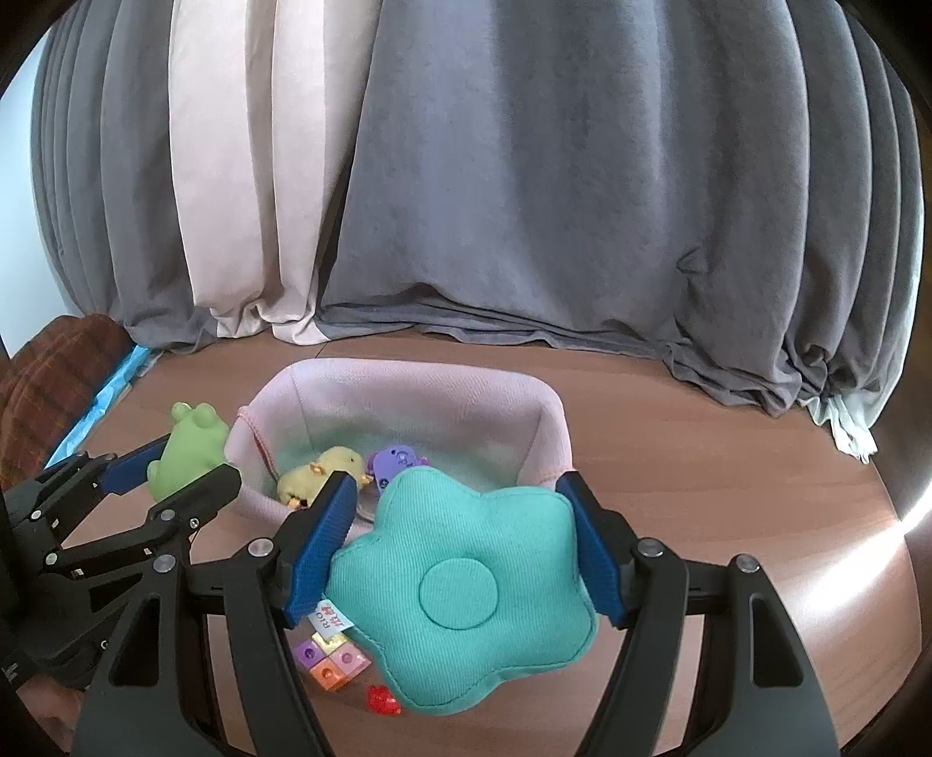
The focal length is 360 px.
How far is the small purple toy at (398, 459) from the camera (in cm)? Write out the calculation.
Actual size ≈ 4.0 cm
Endpoints: (372, 476), (414, 450)
Apparent size = √((414 − 372)² + (476 − 450)²) = 49 px
Depth = focal length × actual size / apparent size = 360 × 4.0 / 49 = 29.4 cm
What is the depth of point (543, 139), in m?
0.35
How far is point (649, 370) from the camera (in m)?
0.46
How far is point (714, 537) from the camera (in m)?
0.25
